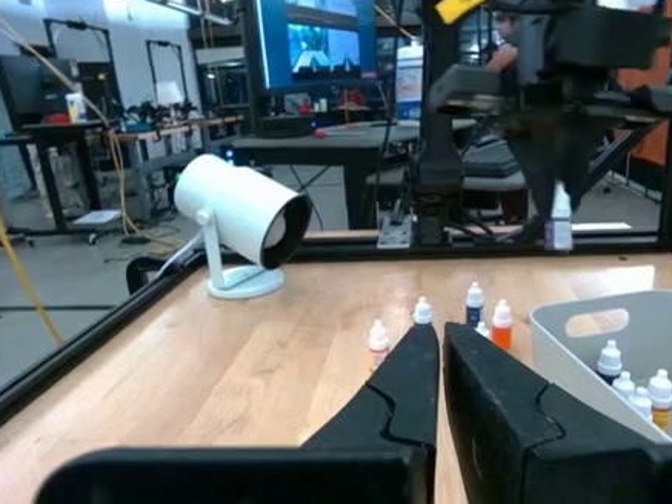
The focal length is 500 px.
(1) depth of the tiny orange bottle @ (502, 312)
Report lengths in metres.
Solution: 0.487 m
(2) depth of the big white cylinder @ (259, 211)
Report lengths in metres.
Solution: 0.583 m
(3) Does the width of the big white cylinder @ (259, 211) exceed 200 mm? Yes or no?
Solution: no
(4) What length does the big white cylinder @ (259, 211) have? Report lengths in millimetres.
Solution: 168 mm
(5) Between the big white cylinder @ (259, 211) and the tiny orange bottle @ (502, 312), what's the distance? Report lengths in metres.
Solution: 0.299 m
